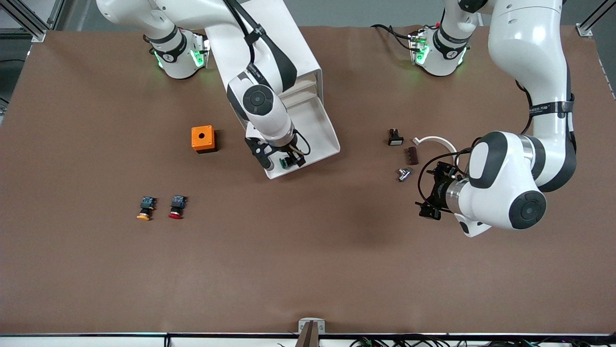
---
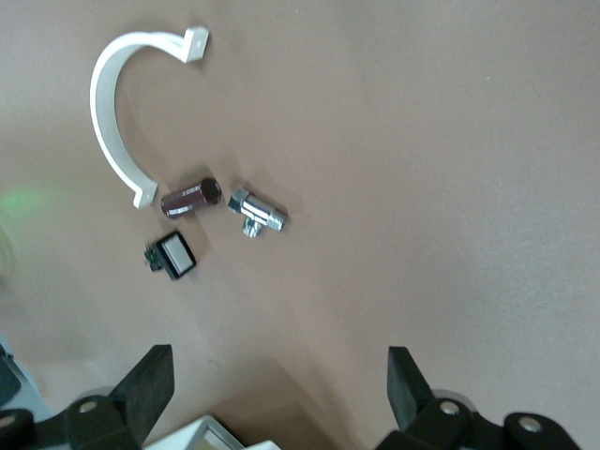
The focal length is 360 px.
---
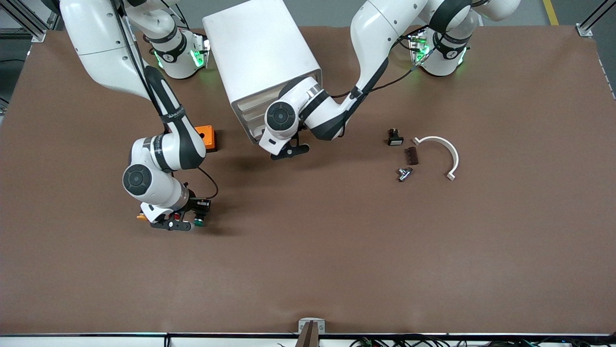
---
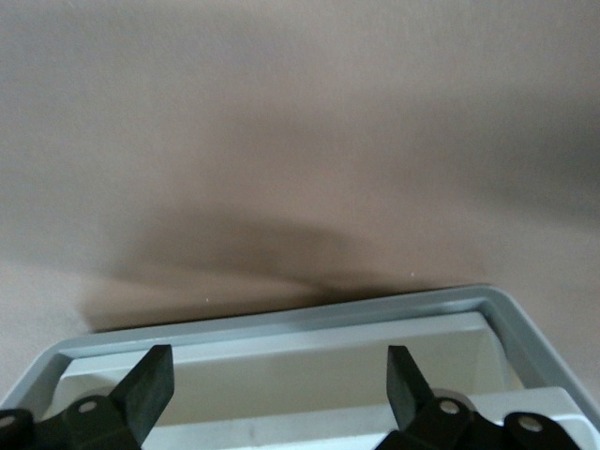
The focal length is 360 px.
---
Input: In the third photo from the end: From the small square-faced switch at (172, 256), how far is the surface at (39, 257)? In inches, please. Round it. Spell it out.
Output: Eleven inches
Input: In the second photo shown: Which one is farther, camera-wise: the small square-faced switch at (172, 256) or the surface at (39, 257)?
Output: The surface at (39, 257)
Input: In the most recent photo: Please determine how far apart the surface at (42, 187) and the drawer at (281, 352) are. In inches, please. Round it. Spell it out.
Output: Six inches
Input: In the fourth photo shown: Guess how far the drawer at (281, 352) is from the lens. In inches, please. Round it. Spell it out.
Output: Eight inches
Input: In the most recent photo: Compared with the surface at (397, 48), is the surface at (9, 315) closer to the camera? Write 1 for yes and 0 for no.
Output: 0
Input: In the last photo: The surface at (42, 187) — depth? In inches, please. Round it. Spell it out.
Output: Seven inches
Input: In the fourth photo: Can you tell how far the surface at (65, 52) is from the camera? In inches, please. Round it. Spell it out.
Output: Six inches
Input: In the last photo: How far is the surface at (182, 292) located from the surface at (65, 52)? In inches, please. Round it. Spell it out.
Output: Five inches
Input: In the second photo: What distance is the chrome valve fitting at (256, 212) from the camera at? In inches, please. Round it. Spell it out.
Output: Fourteen inches
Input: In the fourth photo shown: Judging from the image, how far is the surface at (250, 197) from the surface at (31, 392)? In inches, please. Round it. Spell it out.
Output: Seven inches
